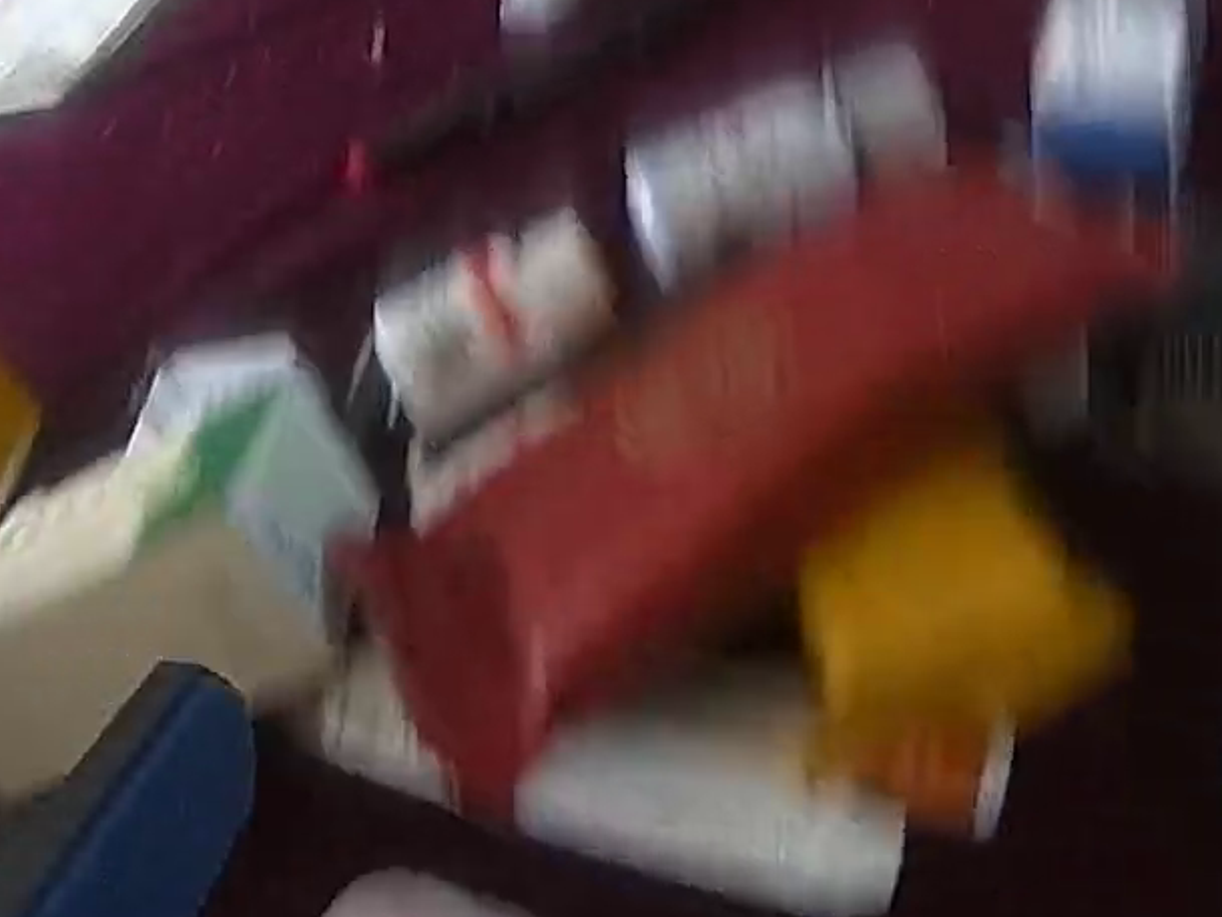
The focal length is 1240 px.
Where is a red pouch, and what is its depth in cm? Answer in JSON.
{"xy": [785, 390], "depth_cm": 22.7}
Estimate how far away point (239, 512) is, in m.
0.215
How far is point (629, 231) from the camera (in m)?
0.344
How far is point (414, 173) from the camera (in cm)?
39.3
